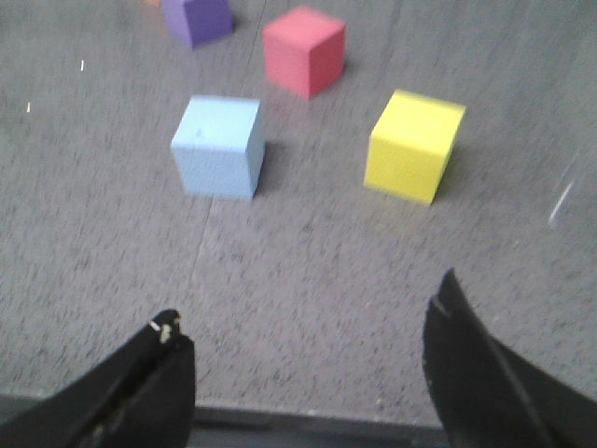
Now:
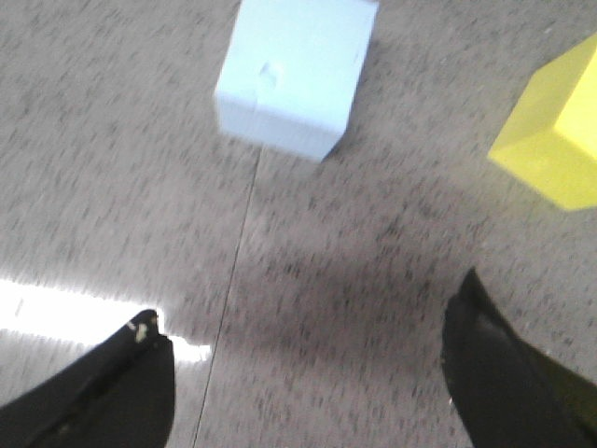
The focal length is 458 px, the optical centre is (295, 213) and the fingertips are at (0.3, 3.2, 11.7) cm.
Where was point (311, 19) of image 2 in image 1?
[223, 111]
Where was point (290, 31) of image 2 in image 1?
[212, 116]
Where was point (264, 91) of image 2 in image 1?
[199, 142]
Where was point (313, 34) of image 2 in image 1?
[225, 116]
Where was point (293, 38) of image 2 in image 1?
[214, 119]
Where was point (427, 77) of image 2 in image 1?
[316, 153]
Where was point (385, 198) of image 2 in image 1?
[300, 211]
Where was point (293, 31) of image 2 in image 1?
[214, 116]
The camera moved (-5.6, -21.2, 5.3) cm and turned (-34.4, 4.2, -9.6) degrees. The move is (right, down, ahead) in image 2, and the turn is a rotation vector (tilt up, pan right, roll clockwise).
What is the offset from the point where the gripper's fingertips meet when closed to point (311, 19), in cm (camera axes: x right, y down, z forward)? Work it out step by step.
Same point in image 1: (223, 111)
Lens distortion: small
With the camera's turn undone = (223, 111) rotated by (34.4, -4.2, 9.6) degrees = (204, -305)
Disparity in y = -305 - 19 = -324 px
Pixels from centre = -305 - 213 = -518 px
Depth = (focal length * move down - pixels from centre * move ahead) / disparity = (458 * (-21.2) - (-518) * 5.3) / (-324) = (-9709.6 - (-2745.4)) / (-324) = -6964.2 / (-324) = 21.5 cm
Right of the camera = (x - centre x) * depth / focal length = (311 - 295) * 21.5 / 458 = 0.8 cm
Down from the camera = (y - centre y) * depth / focal length = (19 - 213) * 21.5 / 458 = -9.1 cm
From the fingertips = (right, down, depth) - fingertips = (0.8, -9.1, 21.5) - (0.3, 3.2, 11.7) = (0.5, -12.3, 9.8) cm
Between the fingers? no
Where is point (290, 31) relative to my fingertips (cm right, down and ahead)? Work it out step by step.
Same point in image 1: (212, 116)
Lens distortion: small
With the camera's turn undone = (212, 116) rotated by (34.4, -4.2, 9.6) degrees = (188, -299)
Disparity in y = -299 - 31 = -330 px
Pixels from centre = -299 - 213 = -512 px
Depth = (focal length * move down - pixels from centre * move ahead) / disparity = (458 * (-21.2) - (-512) * 5.3) / (-330) = (-9709.6 - (-2713.6)) / (-330) = -6996 / (-330) = 21.2 cm
Right of the camera = (x - centre x) * depth / focal length = (290 - 295) * 21.2 / 458 = -0.2 cm
Down from the camera = (y - centre y) * depth / focal length = (31 - 213) * 21.2 / 458 = -8.4 cm
From the fingertips = (right, down, depth) - fingertips = (-0.2, -8.4, 21.2) - (0.3, 3.2, 11.7) = (-0.5, -11.6, 9.5) cm
Between the fingers? no
